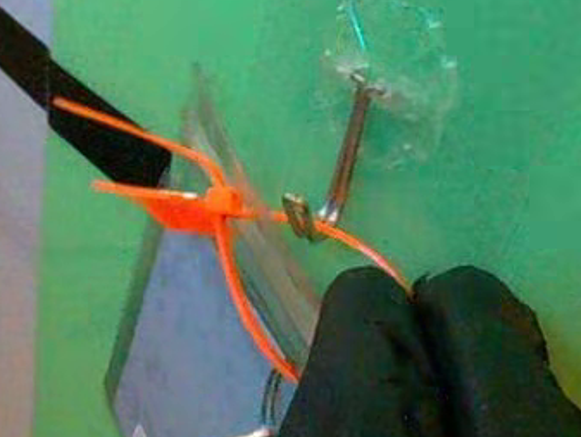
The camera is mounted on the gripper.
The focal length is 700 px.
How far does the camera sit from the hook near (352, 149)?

0.107 metres

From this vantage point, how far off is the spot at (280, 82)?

0.115 metres

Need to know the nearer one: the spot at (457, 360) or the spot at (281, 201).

The spot at (457, 360)

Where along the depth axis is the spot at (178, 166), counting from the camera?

0.138 metres

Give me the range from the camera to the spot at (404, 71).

0.098 metres

